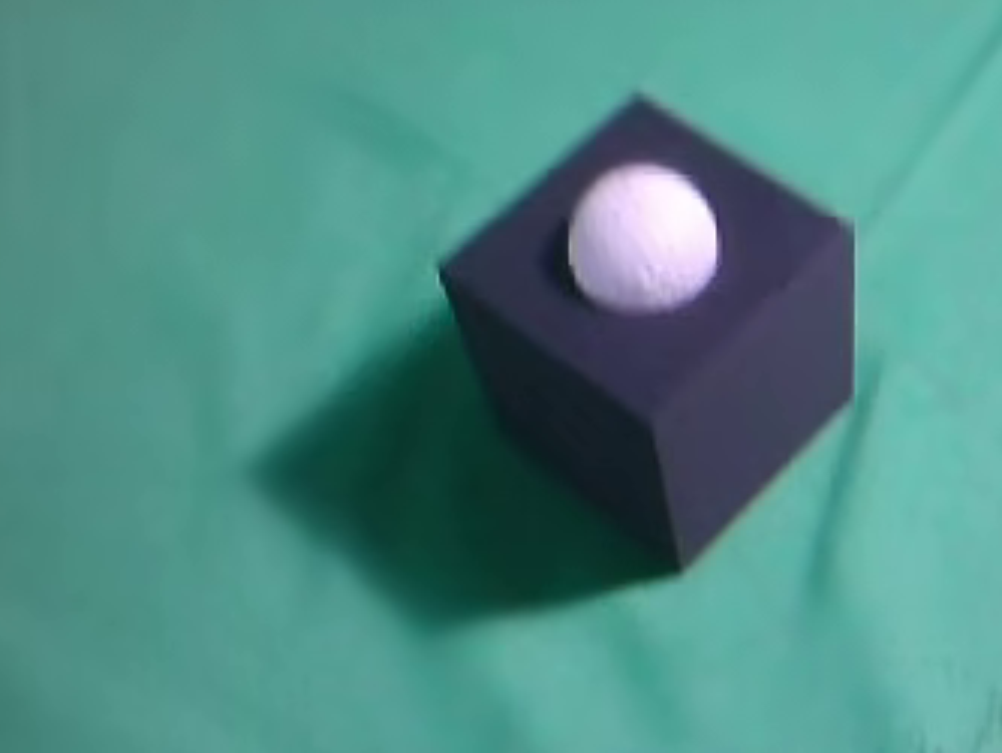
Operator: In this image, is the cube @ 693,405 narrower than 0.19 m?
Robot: yes
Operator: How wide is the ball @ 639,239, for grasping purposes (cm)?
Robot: 3.9 cm
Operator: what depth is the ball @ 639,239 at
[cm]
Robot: 38.2 cm
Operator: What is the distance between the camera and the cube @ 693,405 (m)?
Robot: 0.386 m
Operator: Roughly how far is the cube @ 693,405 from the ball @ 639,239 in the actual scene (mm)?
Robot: 45 mm
